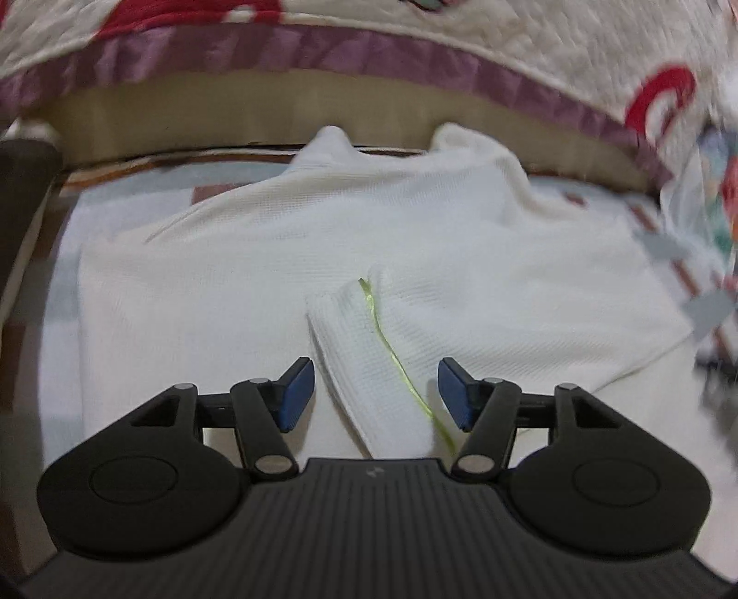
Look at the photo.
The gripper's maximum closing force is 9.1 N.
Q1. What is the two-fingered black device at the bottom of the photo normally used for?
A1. Gripping and picking up objects

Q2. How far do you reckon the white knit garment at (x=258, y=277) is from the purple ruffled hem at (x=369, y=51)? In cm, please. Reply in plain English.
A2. Best guess: 23.2 cm.

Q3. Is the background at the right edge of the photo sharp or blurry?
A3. Blurry

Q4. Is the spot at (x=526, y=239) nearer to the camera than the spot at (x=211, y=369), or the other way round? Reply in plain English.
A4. Pretty sure it's the spot at (x=211, y=369).

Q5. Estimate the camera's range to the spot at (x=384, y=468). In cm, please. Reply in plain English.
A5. 6.1 cm from the camera.

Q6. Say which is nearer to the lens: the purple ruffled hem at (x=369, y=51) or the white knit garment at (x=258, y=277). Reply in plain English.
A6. The closer one is the white knit garment.

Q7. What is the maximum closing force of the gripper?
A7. The gripper's maximum closing force is 9.1 N.

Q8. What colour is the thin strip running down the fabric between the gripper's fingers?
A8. The thin strip is yellow-green.

